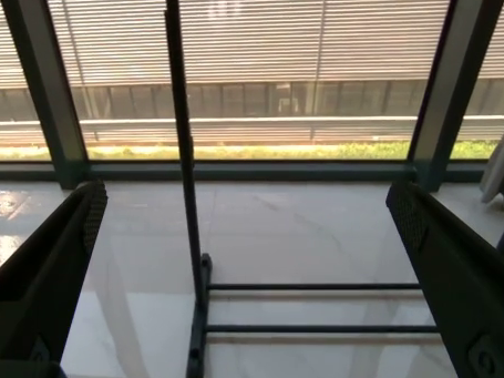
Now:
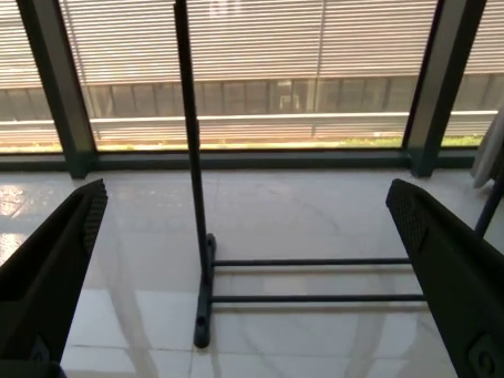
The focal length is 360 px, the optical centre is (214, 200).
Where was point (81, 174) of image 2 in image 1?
[71, 185]
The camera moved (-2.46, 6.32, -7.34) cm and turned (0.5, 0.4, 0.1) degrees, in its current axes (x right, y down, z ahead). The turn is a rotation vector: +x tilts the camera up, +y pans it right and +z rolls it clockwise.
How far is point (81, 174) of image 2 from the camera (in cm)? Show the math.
Same point in image 1: (71, 185)
Lens distortion: small
Corrected for the turn = (71, 185) rotated by (-0.5, -0.4, -0.1) degrees = (68, 188)
Disparity in y = 188 − 174 = 14 px
Pixels from centre = 188 − 200 = -12 px
Depth = (focal length × move down − pixels from centre × move ahead) / disparity = (360 × 6.32 − (-12) × (-7.34)) / 14 = (2275.2 − 88.08) / 14 = 2187.12 / 14 = 156.2 cm
